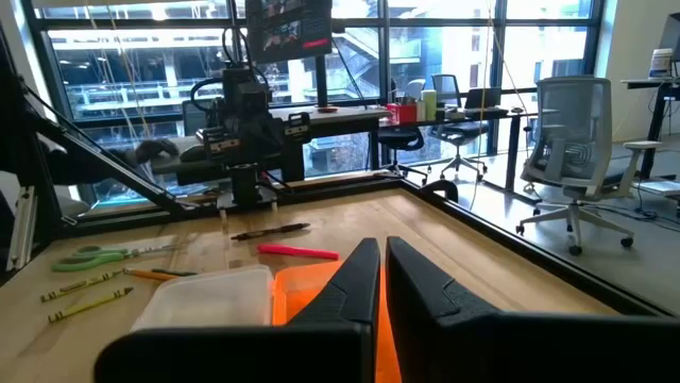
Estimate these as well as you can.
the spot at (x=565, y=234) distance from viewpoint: 239.0 centimeters
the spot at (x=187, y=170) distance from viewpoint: 92.4 centimeters
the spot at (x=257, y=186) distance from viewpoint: 75.4 centimeters
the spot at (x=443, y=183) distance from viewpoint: 74.2 centimeters
